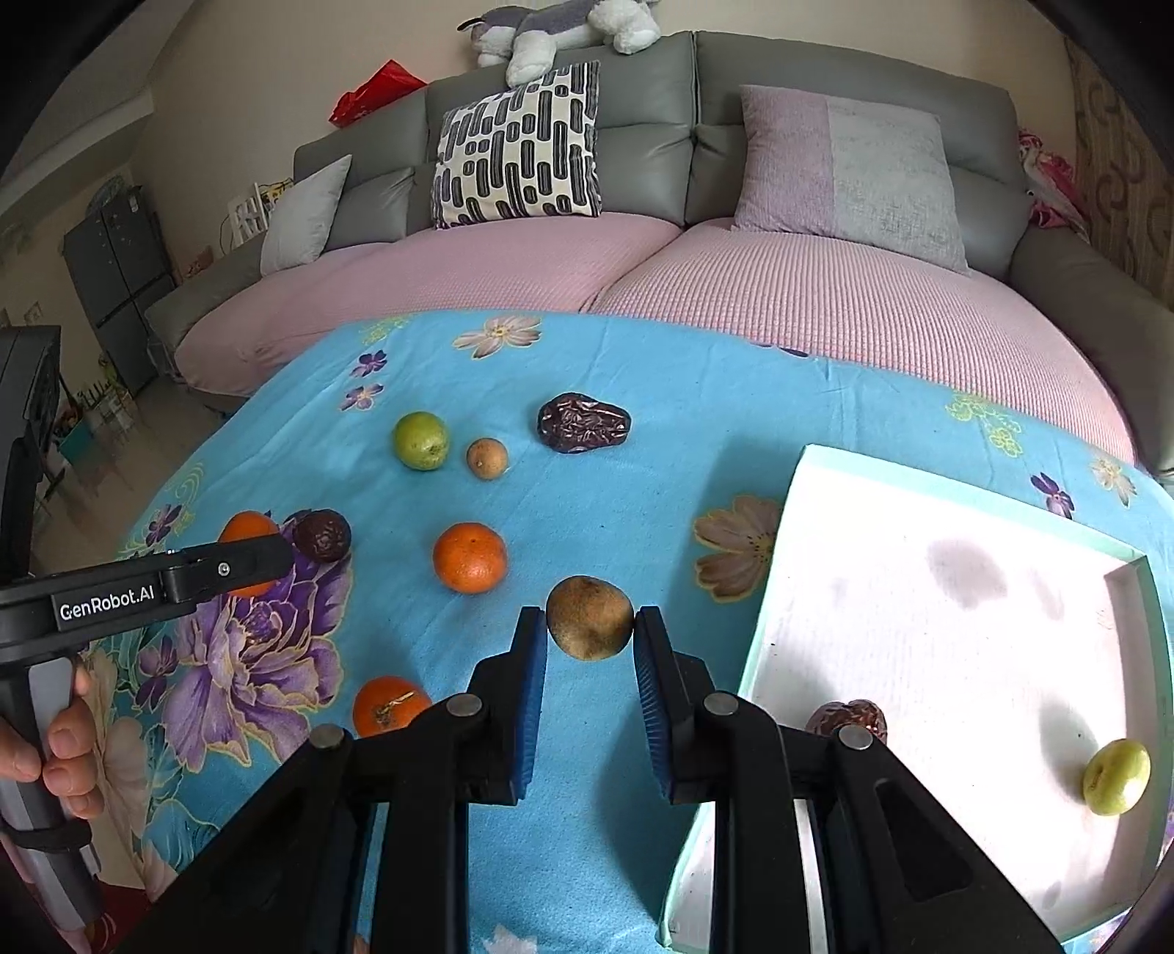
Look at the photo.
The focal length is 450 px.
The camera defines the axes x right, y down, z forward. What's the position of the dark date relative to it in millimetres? -1, -42, 264
